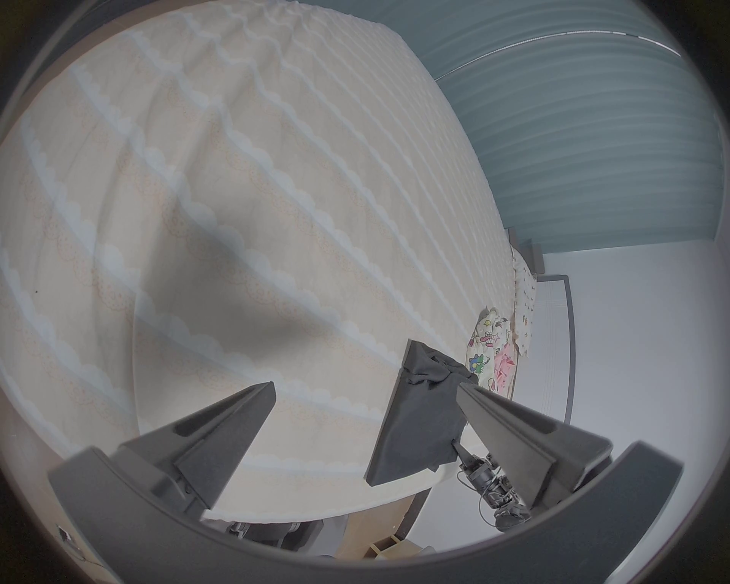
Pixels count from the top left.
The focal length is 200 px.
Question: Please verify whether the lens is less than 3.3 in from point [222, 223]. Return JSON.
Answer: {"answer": false}

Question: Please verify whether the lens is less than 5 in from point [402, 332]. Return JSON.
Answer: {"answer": false}

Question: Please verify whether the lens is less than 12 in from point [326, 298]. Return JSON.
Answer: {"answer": true}

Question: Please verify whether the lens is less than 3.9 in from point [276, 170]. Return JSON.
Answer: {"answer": false}

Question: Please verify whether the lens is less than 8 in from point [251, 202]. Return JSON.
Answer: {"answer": true}

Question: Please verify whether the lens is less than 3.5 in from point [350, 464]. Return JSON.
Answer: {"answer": false}

